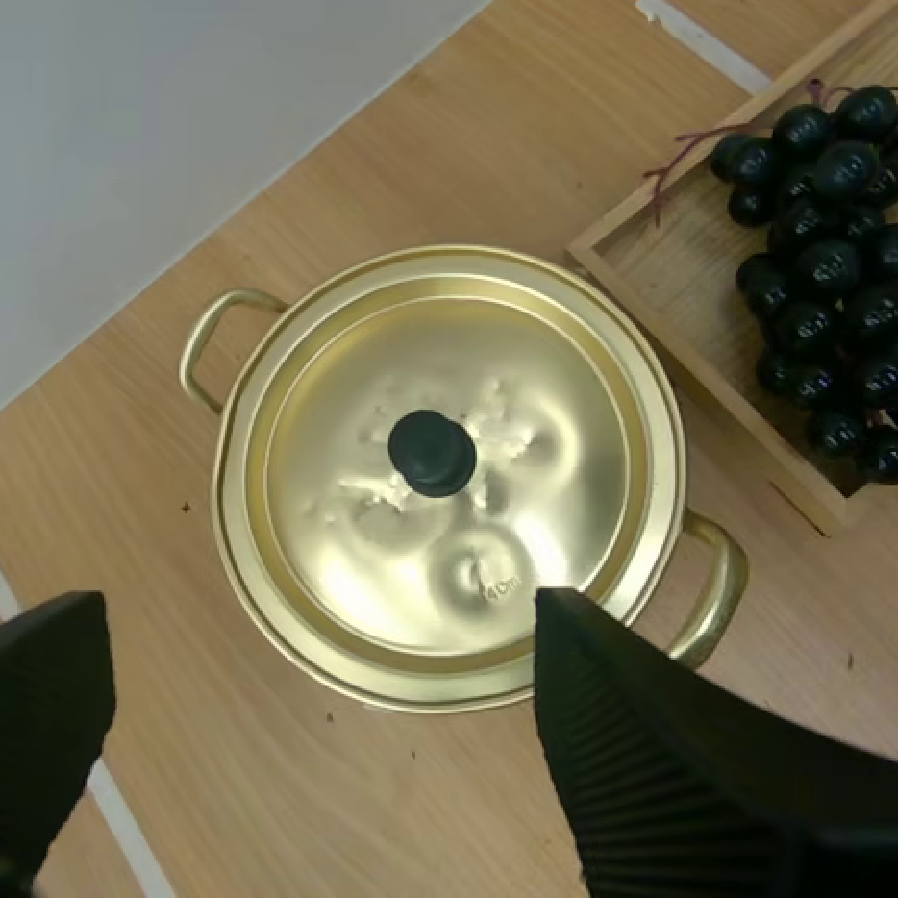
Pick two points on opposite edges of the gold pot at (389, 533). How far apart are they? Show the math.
Actual span ≈ 17.0 cm
Edge pixels: (215, 533), (681, 429)
Span in the image = √((681 - 215)² + (533 - 429)²) = 477 px
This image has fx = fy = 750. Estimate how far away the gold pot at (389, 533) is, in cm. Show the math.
Distance from the camera = focal length × actual span / span in the image = 750 × 17.0 / 477 = 26.7 cm
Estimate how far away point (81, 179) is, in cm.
32.9
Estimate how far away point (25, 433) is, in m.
0.402
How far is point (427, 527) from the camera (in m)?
0.262
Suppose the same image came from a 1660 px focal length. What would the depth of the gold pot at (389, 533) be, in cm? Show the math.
Distance from the camera = focal length × actual span / span in the image = 1660 × 17.0 / 477 = 59.2 cm
